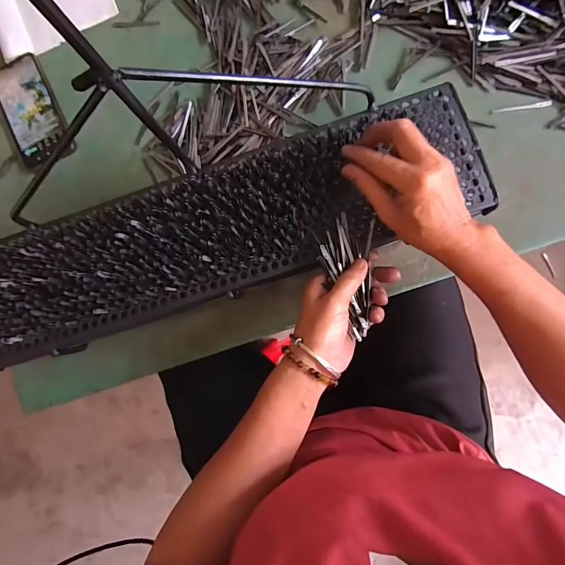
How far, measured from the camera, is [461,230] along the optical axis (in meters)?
0.304

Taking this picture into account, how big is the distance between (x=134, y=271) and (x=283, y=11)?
1.302ft

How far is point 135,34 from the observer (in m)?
0.495

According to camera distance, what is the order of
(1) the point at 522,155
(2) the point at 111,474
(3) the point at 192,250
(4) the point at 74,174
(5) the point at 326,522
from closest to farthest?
(5) the point at 326,522, (3) the point at 192,250, (1) the point at 522,155, (4) the point at 74,174, (2) the point at 111,474

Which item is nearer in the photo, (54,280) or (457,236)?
(457,236)

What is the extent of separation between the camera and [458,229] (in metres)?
0.303

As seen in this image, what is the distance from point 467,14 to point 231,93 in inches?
11.88

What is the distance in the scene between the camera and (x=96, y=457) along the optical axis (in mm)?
1178

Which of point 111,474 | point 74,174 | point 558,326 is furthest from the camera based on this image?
point 111,474

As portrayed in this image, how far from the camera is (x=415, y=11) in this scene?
0.432m

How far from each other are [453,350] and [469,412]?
0.074 metres

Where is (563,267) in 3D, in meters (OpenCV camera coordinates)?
(0.776, -0.044, 0.978)

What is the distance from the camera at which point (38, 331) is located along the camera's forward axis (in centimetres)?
39.9

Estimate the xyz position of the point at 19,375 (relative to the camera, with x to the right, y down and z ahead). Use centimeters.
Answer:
(-34.7, 12.2, 48.1)

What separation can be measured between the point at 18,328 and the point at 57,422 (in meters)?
0.942

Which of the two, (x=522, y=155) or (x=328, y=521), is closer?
(x=328, y=521)

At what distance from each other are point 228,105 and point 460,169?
30.0 centimetres

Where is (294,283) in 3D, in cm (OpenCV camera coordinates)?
(1.6, 0.0, 45.1)

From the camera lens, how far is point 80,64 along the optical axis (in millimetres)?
505

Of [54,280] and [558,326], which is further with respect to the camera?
[54,280]

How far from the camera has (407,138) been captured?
0.959ft

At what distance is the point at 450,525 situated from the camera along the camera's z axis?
22.7cm

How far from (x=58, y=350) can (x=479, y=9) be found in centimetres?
63.8
